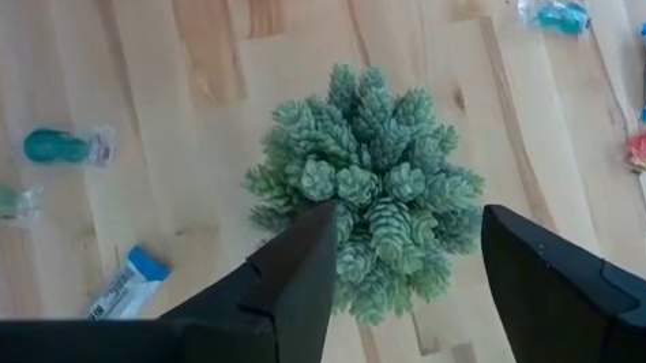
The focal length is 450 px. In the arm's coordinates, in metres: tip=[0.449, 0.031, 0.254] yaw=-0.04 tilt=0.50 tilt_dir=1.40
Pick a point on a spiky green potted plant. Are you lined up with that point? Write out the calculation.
Spiky green potted plant: at (359, 148)
Going straight down, the gripper lands at: (384, 222)
Offset right in the picture ≈ -0.013 m
Offset up in the picture ≈ 0.041 m
Picture right, in the arm's axes = (cos(yaw), sin(yaw)) = (cos(-0.04), sin(-0.04)) = (0.999, -0.040)
Picture up, in the arm's axes = (-sin(yaw), cos(yaw)) = (0.040, 0.999)
Move = offset right × picture right + offset up × picture up = -0.013 × (0.999, -0.040) + 0.041 × (0.040, 0.999) = (-0.011, 0.041) m
Target = tip + move = (0.449, 0.031) + (-0.011, 0.041) = (0.438, 0.072) m
Length of the move = √((-0.011)² + 0.041²) = 0.042 m
Lined up (within 0.02 m)? 0.042 ≥ 0.02, so no
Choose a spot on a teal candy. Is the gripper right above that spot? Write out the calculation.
Teal candy: at (52, 145)
Going straight down, the gripper lands at: (384, 222)
Offset right in the picture ≈ -0.238 m
Offset up in the picture ≈ 0.053 m
Picture right, in the arm's axes = (cos(yaw), sin(yaw)) = (cos(-0.04), sin(-0.04)) = (0.999, -0.040)
Picture up, in the arm's axes = (-sin(yaw), cos(yaw)) = (0.040, 0.999)
Move = offset right × picture right + offset up × picture up = -0.238 × (0.999, -0.040) + 0.053 × (0.040, 0.999) = (-0.236, 0.062) m
Target = tip + move = (0.449, 0.031) + (-0.236, 0.062) = (0.213, 0.093) m
Length of the move = √((-0.236)² + 0.062²) = 0.244 m
Lined up (within 0.02 m)? 0.244 ≥ 0.02, so no
